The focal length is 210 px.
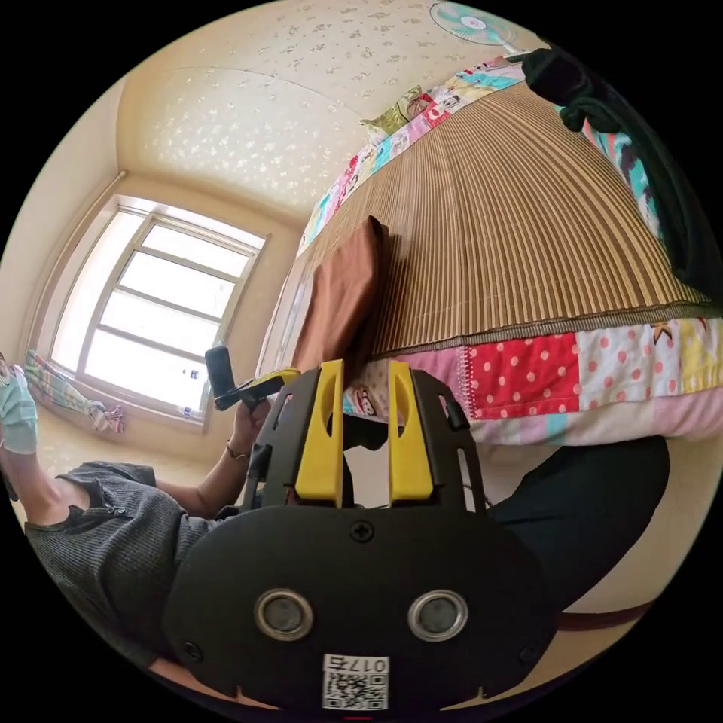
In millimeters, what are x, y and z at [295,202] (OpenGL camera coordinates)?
(-682, 1697, -1695)

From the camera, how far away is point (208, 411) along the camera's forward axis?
1574 mm

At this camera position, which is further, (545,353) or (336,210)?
(336,210)

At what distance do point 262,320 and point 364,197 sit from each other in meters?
1.524

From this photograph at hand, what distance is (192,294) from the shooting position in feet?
5.378

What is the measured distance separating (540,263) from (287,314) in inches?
44.22

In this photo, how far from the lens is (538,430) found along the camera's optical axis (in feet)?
0.541

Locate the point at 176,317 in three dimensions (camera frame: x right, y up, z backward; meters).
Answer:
(-1.804, 0.500, -1.544)

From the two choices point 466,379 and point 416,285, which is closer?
point 466,379

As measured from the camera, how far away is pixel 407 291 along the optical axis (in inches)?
13.58

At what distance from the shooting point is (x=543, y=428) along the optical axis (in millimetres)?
160

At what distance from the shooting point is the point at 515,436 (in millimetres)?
187

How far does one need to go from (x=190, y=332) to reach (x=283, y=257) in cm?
121.1

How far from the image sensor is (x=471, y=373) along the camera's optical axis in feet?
0.728

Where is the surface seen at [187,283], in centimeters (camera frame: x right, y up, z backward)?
(-178.0, 86.6, -160.1)

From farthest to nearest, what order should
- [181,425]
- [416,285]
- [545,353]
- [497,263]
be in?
[181,425] > [416,285] > [497,263] > [545,353]

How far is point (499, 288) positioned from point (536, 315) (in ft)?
0.198

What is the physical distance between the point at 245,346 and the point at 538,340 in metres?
2.048

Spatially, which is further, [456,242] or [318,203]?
[318,203]

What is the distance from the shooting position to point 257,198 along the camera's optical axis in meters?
1.621

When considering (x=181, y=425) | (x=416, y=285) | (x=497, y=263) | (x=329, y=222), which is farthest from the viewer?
(x=181, y=425)

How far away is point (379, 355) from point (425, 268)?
16.6cm

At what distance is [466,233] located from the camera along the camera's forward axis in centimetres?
26.5
